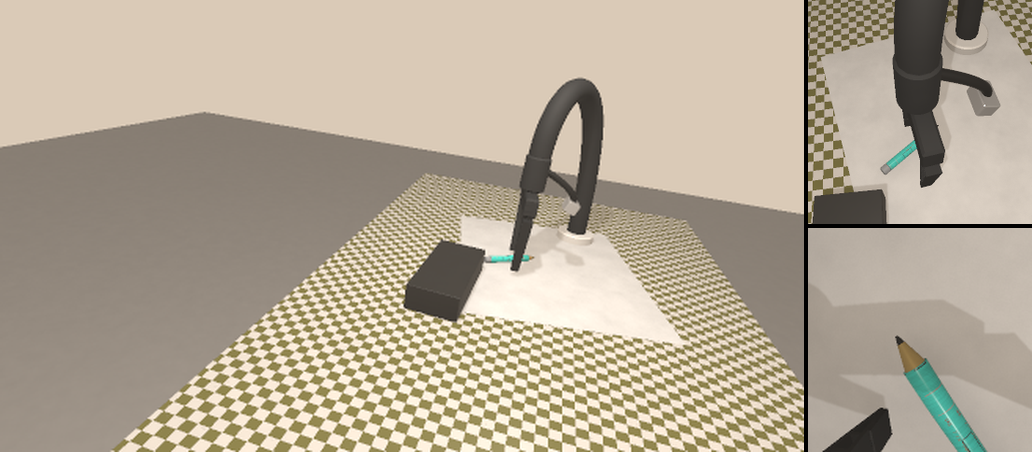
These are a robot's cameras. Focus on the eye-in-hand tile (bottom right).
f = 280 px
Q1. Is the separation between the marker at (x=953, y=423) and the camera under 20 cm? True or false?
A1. True

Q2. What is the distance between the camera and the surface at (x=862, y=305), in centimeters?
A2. I'd say 15.7 cm.

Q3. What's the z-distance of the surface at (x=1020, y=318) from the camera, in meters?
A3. I'd say 0.137 m.

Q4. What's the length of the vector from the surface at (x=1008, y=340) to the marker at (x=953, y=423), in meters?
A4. Around 0.054 m.

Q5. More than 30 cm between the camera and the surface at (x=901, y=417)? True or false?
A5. False

